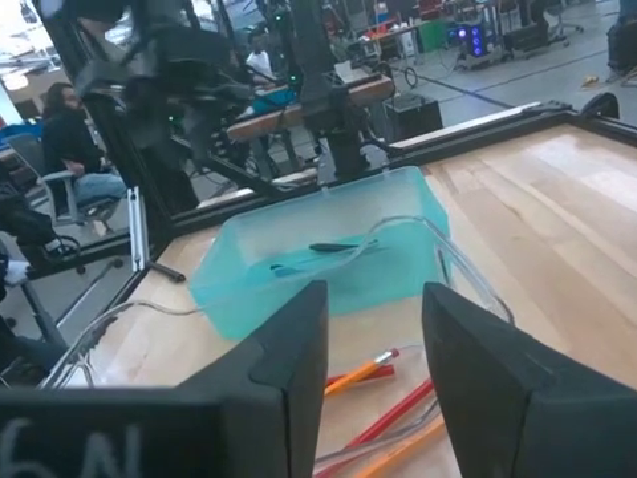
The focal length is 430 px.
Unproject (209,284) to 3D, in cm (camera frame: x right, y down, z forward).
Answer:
(-10.7, 4.5, 43.0)

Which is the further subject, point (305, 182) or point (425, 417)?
point (305, 182)

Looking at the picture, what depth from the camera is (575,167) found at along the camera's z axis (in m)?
0.548

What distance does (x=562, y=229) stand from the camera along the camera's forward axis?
42.8 cm

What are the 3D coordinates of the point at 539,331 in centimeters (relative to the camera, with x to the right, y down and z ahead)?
(16.6, 6.9, 31.5)

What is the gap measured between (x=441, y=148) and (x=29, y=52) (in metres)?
4.328

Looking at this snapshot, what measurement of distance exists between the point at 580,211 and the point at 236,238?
0.399m

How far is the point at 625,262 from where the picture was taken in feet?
1.160

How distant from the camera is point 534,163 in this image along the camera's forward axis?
1.969ft

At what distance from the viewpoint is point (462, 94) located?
371.3 cm

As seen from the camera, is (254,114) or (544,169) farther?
(254,114)

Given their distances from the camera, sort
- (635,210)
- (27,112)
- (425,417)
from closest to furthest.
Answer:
(425,417) < (635,210) < (27,112)

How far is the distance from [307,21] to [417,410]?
56.6 centimetres

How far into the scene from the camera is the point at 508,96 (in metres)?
3.307

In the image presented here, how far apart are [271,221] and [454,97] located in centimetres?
360.8

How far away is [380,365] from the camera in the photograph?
1.052 feet

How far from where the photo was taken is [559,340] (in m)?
0.301

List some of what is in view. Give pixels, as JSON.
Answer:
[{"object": "seated person", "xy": [77, 133]}]
